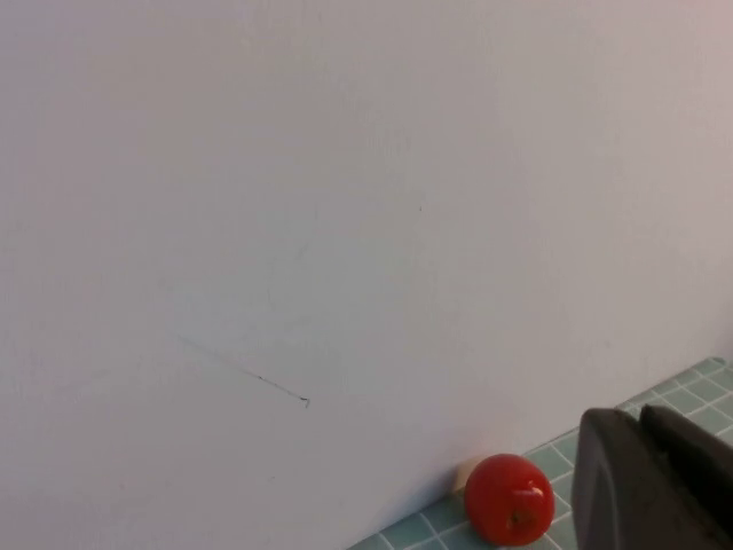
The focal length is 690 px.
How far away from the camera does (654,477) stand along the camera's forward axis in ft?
0.296

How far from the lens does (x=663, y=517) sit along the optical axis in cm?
8.1

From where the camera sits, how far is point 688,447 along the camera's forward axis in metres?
0.098

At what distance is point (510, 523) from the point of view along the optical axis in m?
0.587

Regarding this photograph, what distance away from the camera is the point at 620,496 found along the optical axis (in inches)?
3.46
